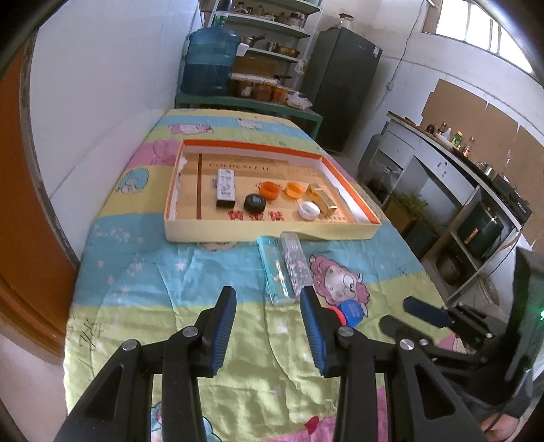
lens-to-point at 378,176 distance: 1.488 metres
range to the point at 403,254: 0.313 metres
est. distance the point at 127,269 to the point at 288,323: 0.167 metres
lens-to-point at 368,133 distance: 1.974 metres
